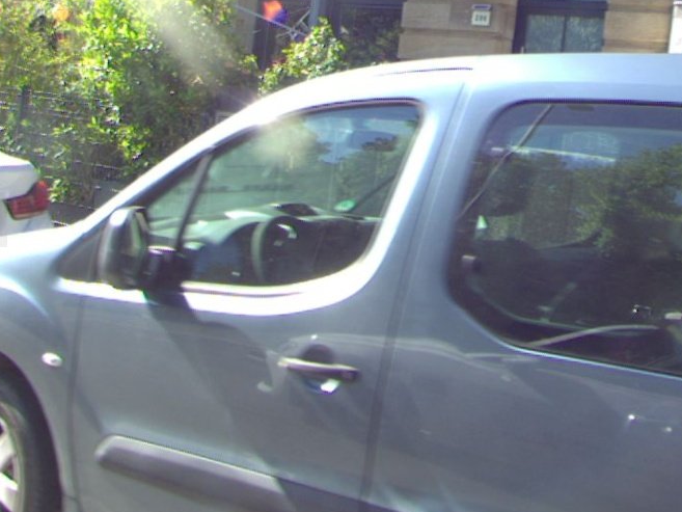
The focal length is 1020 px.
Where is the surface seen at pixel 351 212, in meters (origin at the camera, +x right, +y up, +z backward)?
(0.05, 0.18, -4.32)

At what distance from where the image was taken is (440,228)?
94.5 inches

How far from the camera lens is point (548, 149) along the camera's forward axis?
2.37 meters

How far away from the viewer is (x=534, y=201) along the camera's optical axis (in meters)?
2.30

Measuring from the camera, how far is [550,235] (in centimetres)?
236

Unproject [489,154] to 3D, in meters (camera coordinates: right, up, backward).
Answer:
(0.35, 0.23, -2.39)

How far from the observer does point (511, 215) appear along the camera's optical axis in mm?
2315

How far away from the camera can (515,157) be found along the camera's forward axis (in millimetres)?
2428

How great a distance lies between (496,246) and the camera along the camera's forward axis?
2.38 m

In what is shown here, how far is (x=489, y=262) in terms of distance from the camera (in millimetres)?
2451

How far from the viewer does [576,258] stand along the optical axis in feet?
8.16

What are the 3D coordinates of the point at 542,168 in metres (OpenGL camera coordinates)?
(0.45, 0.18, -2.23)
